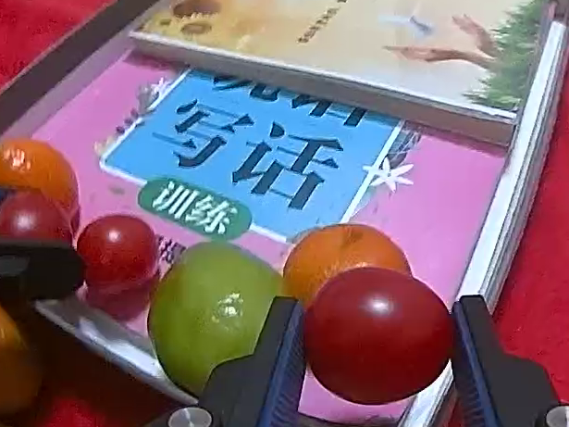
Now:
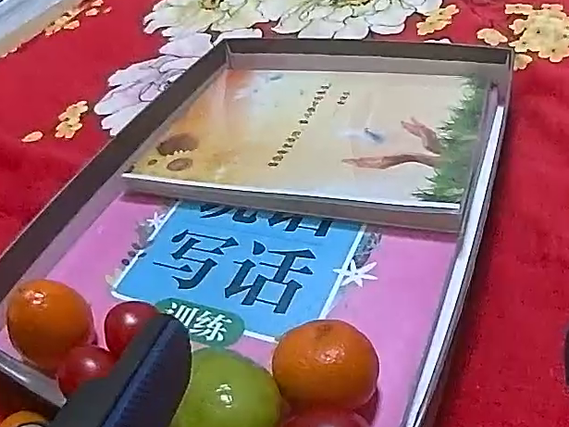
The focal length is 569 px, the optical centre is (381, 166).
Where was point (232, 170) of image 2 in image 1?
[256, 41]
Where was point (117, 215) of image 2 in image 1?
[117, 77]
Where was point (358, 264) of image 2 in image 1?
[392, 164]
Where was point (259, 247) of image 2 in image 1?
[278, 130]
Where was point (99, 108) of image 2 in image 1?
out of view
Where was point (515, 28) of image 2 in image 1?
out of view
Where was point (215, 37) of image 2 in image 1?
out of view
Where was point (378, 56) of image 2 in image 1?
out of view
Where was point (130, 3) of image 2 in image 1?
out of view
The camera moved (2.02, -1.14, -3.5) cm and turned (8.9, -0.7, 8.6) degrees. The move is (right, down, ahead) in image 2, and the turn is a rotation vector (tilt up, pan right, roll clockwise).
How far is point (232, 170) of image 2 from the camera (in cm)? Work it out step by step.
Same point in image 1: (256, 41)
Lens distortion: small
With the camera's turn undone = (256, 41) rotated by (-8.9, 0.7, -8.6) degrees = (255, 150)
Shift in x = 255 − 232 = 23 px
Pixels from centre = 255 − 381 = -126 px
Depth = (focal length × move right − pixels from centre × move ahead) ÷ shift = (569 × 2.02 − (-126) × (-3.5)) ÷ 23 = (1149.38 − 441) ÷ 23 = 708.38 ÷ 23 = 30.8 cm
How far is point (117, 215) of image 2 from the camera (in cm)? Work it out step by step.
Same point in image 1: (117, 77)
Lens distortion: too large to triangulate
Depth ≈ 30.8 cm
